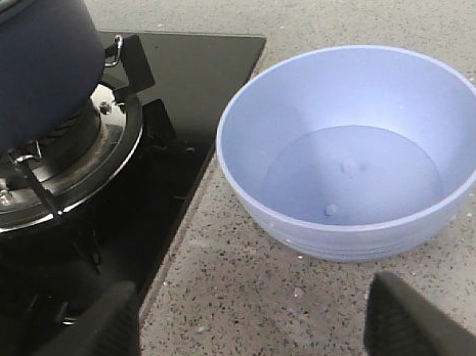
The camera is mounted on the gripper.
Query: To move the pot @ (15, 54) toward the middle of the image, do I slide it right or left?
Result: Right.
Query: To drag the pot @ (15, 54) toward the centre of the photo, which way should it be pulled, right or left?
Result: Right.
